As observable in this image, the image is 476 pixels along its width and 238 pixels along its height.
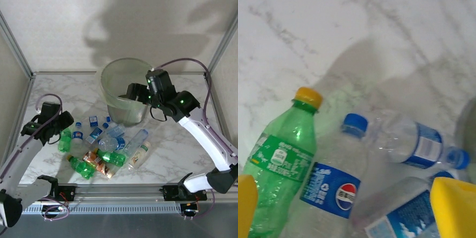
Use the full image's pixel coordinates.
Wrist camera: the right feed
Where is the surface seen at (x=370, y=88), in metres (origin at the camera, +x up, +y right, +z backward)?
(0.043, 0.018, -0.300)

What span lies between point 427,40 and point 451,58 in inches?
2.12

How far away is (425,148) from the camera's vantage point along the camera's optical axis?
0.257m

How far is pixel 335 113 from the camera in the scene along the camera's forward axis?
276 millimetres

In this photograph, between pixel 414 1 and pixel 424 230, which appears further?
pixel 414 1

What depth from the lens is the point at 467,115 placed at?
1.141 ft

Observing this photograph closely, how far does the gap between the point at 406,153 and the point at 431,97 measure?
13.1 cm

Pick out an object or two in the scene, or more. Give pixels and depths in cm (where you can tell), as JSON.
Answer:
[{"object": "green bottle", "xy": [284, 165], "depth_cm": 18.7}, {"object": "Pepsi-labelled clear bottle", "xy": [332, 192]}]

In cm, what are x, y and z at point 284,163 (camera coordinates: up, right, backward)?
(-4.1, -6.6, -18.7)

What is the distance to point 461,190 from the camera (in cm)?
8.0

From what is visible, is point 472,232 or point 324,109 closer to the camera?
point 472,232

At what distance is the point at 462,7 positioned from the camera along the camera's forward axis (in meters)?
0.389

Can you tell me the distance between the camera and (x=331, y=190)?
206 millimetres

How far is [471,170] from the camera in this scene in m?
0.318

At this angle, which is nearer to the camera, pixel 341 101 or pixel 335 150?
pixel 335 150

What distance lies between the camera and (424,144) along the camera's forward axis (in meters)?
0.256

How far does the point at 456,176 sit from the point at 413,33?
238 millimetres

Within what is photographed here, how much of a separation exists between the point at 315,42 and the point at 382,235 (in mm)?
246
